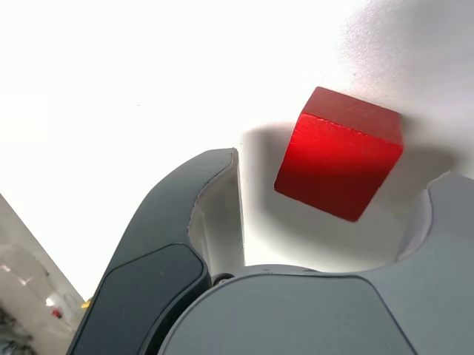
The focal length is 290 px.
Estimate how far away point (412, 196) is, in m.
0.152
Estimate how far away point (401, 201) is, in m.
0.156
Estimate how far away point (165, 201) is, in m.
0.093
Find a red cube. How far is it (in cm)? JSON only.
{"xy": [338, 155], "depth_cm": 11.4}
